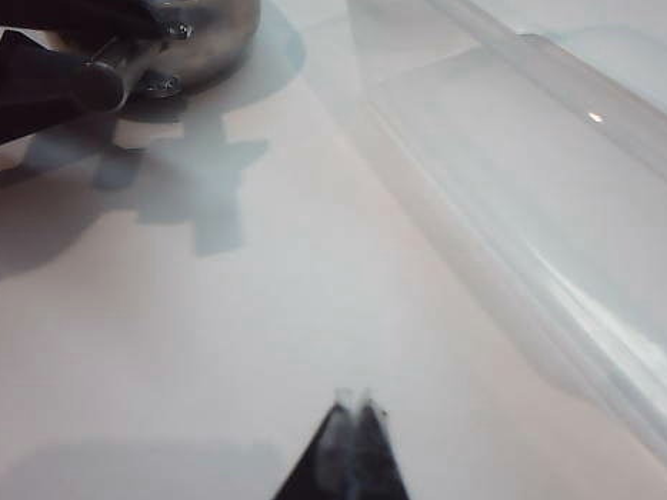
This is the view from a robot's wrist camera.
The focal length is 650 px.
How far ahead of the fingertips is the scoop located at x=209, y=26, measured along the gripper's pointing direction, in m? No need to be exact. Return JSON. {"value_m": 0.26}
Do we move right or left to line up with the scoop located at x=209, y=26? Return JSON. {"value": "left"}
